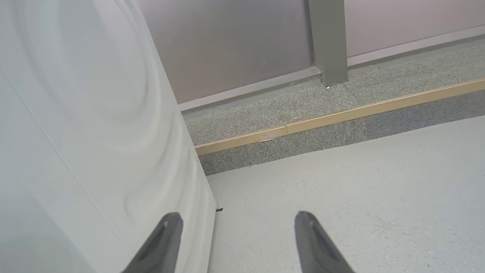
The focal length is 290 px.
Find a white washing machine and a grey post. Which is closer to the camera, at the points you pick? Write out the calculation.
White washing machine: at (31, 153), depth ~ 24.9 cm
Grey post: at (331, 21), depth ~ 93.5 cm
Depths: 24.9 < 93.5
Closer to the camera: white washing machine
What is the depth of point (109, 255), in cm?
32.6
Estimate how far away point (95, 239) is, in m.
0.308
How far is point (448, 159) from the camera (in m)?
0.729
